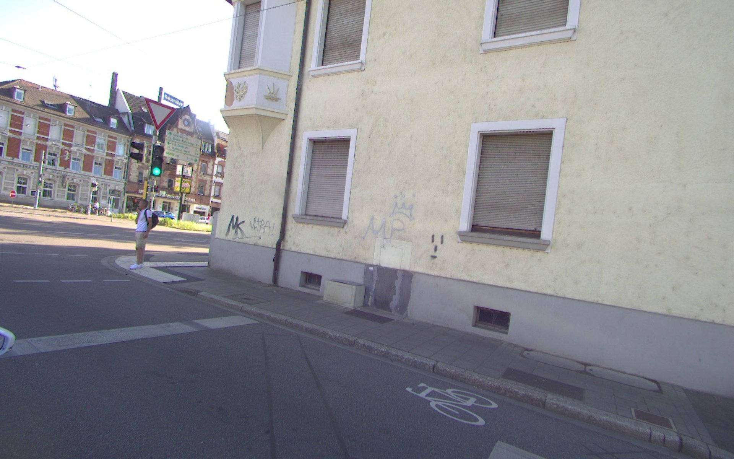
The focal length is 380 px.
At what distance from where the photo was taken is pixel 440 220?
23.2 ft

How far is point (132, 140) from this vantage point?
2148 inches

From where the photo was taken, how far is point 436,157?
7.16 m

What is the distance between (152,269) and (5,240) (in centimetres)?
569

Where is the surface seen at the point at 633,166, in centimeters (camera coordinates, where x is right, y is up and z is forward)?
(390, 104, 557)

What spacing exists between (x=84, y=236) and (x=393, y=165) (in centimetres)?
1492

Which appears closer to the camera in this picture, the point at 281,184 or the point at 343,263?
the point at 343,263

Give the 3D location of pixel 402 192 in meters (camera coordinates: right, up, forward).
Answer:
(0.67, 0.91, 7.49)

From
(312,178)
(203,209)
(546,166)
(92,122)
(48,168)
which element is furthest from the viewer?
(203,209)

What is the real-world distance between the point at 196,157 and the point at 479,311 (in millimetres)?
8993

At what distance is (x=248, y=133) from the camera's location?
31.9 feet

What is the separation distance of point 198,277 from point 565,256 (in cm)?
788

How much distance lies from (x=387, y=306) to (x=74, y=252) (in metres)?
9.79

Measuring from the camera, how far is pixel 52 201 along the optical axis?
47400mm

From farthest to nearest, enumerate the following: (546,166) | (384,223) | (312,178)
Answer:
(312,178)
(384,223)
(546,166)

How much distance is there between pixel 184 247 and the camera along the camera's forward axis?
17.5 m

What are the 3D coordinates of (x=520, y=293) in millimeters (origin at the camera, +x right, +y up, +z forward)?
(2503, -847, 6209)

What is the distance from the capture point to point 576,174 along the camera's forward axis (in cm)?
594

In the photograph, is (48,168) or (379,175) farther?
(48,168)

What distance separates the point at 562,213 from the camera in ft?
19.7

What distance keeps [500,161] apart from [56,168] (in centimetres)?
5887

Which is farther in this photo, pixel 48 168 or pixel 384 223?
pixel 48 168

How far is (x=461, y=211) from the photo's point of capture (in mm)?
6851
